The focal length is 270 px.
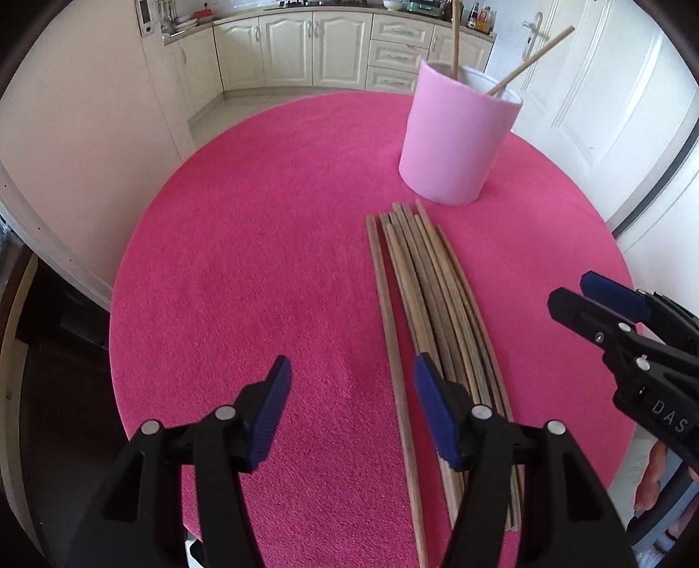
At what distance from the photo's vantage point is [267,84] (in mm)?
1612

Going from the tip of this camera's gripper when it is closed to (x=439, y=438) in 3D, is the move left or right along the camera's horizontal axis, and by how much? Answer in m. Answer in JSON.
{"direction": "right", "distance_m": 0.029}

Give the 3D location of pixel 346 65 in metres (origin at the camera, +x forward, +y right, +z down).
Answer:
(1.425, -0.038, -1.622)

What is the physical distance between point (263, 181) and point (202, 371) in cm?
15.2

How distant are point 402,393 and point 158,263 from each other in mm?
184

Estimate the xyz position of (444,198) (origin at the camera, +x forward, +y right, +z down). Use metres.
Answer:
(0.196, 0.074, -0.074)

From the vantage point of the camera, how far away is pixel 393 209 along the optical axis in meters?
0.191

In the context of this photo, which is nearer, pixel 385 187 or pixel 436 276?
pixel 436 276

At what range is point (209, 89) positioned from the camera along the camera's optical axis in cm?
143.9

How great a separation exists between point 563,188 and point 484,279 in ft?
0.746

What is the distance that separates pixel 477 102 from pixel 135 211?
1.254 feet

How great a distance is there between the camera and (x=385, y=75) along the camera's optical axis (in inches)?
57.33

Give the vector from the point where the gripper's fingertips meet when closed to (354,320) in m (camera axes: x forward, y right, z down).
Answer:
(0.021, 0.002, -0.018)

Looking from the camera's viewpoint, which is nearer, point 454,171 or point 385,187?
point 454,171

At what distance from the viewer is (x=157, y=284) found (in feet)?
0.495

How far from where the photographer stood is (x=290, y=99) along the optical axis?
1623 mm

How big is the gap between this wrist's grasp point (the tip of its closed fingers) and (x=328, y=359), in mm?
16

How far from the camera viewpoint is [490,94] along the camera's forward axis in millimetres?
147

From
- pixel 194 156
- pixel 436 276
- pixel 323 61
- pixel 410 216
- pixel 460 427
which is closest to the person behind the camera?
pixel 460 427

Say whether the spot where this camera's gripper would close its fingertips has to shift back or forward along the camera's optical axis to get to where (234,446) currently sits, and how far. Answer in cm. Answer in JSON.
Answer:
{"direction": "back", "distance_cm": 6.8}

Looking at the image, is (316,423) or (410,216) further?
(410,216)

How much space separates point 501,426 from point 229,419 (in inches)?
3.26

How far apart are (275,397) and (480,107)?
0.192 meters

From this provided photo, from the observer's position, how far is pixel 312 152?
22.0 centimetres

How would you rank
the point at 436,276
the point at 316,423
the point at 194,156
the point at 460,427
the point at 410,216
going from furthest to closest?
1. the point at 194,156
2. the point at 410,216
3. the point at 436,276
4. the point at 316,423
5. the point at 460,427

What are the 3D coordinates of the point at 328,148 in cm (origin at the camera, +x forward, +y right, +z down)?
(22.4, -2.2, -13.3)

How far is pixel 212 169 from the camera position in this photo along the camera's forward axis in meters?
0.205
